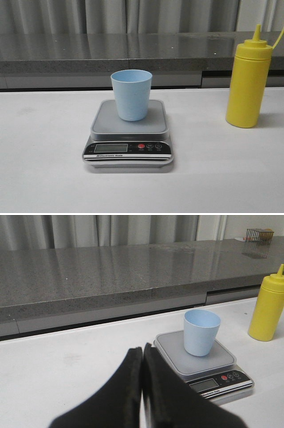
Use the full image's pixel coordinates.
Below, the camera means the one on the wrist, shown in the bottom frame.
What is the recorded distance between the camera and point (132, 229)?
1.22 meters

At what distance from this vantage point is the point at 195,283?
709mm

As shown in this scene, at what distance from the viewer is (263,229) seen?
4.713 ft

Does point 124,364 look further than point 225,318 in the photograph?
No

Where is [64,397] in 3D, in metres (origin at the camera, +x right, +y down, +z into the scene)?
(-0.150, 0.164, 0.420)

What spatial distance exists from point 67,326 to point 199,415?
0.61 meters

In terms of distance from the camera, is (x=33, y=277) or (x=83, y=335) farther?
(x=33, y=277)

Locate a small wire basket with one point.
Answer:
[258,234]

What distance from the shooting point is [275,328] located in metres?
0.57

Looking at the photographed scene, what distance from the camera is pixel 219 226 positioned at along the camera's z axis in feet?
4.31

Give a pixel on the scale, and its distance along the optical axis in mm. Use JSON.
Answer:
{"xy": [204, 362], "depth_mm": 461}

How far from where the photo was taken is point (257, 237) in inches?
52.77

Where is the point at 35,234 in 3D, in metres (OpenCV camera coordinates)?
(-0.503, -0.363, 1.031)

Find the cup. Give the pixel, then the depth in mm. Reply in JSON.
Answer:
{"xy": [201, 331], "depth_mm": 429}

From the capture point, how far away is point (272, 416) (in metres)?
0.39

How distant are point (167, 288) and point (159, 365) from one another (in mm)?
593

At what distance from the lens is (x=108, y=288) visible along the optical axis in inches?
25.81

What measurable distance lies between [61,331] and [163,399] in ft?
1.96

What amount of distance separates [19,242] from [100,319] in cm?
67.7

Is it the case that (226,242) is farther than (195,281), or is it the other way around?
(226,242)
